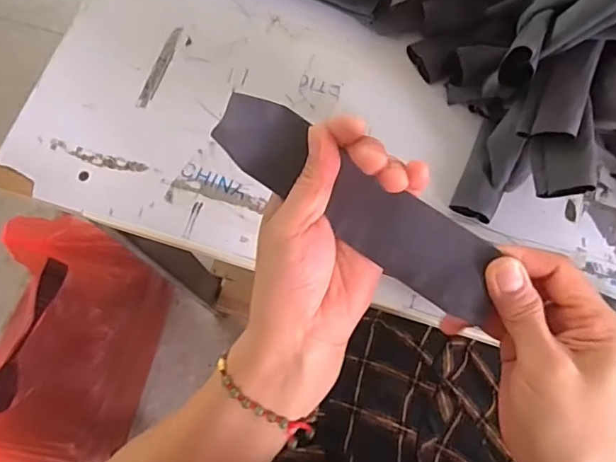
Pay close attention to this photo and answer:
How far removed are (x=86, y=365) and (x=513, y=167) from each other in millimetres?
799

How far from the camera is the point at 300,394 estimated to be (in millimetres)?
315

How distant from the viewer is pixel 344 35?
1.490 ft

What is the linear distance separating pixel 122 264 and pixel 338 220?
0.720m

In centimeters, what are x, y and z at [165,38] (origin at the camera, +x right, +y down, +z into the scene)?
(-12.0, -16.5, 46.1)

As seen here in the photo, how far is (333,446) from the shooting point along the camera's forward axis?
0.548m

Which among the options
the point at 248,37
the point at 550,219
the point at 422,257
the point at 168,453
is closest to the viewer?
the point at 422,257

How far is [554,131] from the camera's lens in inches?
13.21

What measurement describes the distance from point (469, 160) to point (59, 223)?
65.7cm

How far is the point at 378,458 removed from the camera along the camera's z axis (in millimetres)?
551

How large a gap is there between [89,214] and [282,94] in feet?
0.583

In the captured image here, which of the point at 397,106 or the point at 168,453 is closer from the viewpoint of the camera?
the point at 168,453

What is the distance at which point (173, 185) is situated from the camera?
1.389 ft

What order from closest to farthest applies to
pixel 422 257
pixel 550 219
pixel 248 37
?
pixel 422 257, pixel 550 219, pixel 248 37

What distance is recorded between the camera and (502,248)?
28.8cm

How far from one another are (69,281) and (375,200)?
72.7cm

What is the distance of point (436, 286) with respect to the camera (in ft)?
0.955

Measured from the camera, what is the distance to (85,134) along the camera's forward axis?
1.429 feet

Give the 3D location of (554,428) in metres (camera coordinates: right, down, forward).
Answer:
(0.121, 0.096, 0.261)

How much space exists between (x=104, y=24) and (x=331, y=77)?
7.82 inches

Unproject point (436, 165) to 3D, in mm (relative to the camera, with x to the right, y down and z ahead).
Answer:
(103, -53, 419)

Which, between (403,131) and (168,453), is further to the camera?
(403,131)
